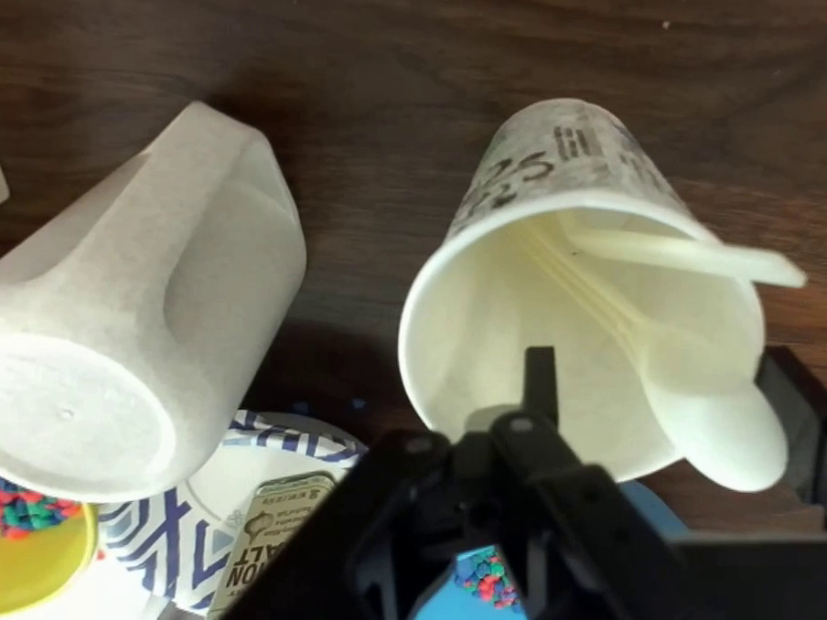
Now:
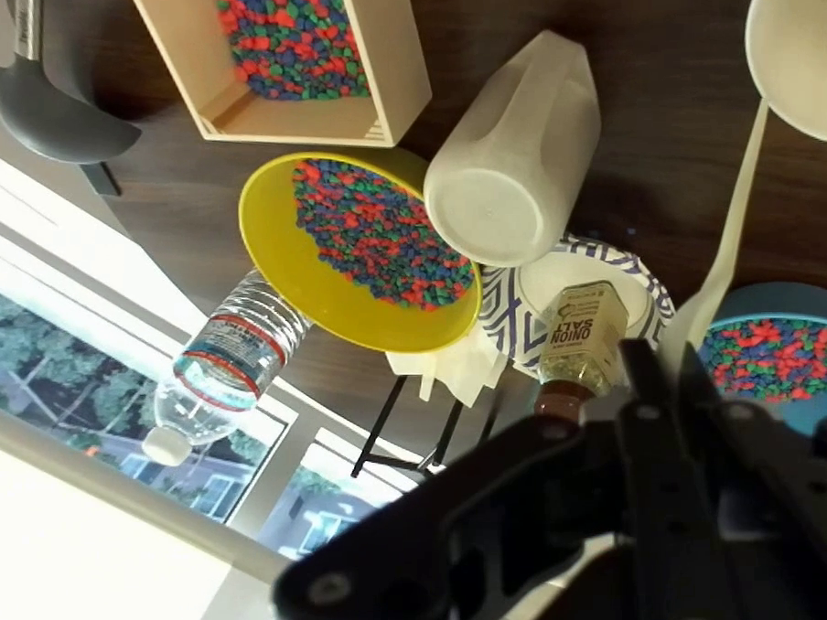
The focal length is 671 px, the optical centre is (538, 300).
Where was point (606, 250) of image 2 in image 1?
[314, 441]
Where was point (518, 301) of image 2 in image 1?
[184, 507]
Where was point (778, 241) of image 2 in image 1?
hidden
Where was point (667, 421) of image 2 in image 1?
on the gripper
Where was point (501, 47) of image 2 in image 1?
[136, 126]
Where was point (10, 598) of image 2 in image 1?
out of view
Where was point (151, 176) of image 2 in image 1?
out of view
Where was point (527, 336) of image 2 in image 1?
[199, 559]
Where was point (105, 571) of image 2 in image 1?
out of view
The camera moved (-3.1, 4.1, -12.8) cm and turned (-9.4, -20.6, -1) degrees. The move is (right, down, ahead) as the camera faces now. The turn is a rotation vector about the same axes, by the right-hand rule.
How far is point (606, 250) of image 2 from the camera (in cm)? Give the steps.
Same point in image 1: (314, 441)
Lens distortion: small
With the camera's turn undone = (314, 441) rotated by (9.4, 20.6, 1) degrees = (564, 322)
Shift in y = 322 - 250 = 72 px
Pixels from centre = 322 - 300 = 22 px
Depth = (focal length * move down - pixels from centre * move ahead) / shift = (671 * 4.1 - 22 * (-12.8)) / 72 = (2751.1 - (-281.6)) / 72 = 3032.7 / 72 = 42.1 cm
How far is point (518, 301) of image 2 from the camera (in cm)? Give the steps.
Same point in image 1: (184, 507)
Lens distortion: small
With the camera's turn undone = (184, 507) rotated by (9.4, 20.6, 1) degrees = (458, 371)
Shift in y = 371 - 301 = 70 px
Pixels from centre = 371 - 300 = 71 px
Depth = (focal length * move down - pixels from centre * move ahead) / shift = (671 * 4.1 - 71 * (-12.8)) / 70 = (2751.1 - (-908.8)) / 70 = 3659.9 / 70 = 52.3 cm
